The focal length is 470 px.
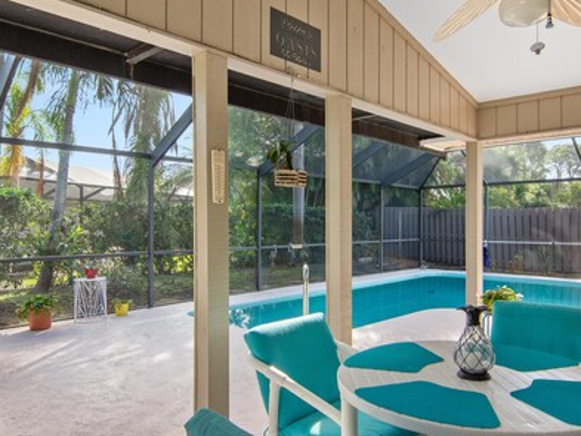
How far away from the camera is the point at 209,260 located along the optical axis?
240 centimetres

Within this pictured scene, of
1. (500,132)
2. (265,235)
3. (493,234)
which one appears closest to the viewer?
(500,132)

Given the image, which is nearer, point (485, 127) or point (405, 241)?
point (485, 127)

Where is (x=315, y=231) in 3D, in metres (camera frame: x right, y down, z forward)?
(0.50, 0.25, 9.02)

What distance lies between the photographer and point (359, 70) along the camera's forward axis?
134 inches

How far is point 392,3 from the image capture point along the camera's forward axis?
348 cm

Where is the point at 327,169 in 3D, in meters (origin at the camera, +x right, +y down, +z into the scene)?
(0.27, -0.35, 3.36)

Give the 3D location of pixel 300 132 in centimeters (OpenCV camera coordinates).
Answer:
(18, -141, 762)

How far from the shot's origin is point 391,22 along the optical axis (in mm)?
3699

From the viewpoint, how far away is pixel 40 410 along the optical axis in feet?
10.6

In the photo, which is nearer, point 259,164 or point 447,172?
point 259,164

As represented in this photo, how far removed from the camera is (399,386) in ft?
5.38

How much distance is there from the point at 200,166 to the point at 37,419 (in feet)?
6.79

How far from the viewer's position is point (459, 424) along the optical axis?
4.38 feet

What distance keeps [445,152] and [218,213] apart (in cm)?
812

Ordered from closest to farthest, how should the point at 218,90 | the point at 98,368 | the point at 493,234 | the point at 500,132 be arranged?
1. the point at 218,90
2. the point at 98,368
3. the point at 500,132
4. the point at 493,234

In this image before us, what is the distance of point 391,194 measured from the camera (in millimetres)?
10940

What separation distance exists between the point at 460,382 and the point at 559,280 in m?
9.47

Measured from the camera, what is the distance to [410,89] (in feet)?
13.1

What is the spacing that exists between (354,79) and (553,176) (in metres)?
8.60

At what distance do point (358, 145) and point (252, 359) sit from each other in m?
7.33

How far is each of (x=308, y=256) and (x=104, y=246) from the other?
143 inches

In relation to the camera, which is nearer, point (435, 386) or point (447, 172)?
point (435, 386)
